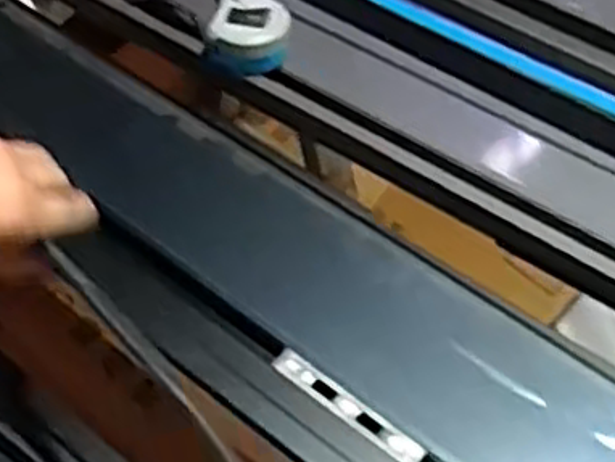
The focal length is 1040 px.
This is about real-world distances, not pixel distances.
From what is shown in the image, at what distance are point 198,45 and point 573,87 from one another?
313 mm

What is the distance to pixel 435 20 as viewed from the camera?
2.951 feet

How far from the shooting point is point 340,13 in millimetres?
914

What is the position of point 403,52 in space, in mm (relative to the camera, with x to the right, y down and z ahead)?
(82, -154, 887)

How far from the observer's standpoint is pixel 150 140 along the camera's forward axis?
802 millimetres

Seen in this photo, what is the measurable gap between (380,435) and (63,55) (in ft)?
1.403

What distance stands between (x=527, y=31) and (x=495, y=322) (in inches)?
12.40

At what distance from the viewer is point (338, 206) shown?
0.758 meters

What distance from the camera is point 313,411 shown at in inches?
26.35

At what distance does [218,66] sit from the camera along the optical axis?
85.7 centimetres

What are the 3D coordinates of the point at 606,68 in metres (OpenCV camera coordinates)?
(0.254, -0.139, 0.879)

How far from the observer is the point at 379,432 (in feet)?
2.154

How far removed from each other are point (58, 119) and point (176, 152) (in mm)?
127

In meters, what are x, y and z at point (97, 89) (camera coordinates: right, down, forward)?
(-0.173, -0.117, 0.850)

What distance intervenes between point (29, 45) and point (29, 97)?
45 mm

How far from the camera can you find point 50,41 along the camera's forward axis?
0.868m

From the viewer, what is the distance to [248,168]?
2.548 ft
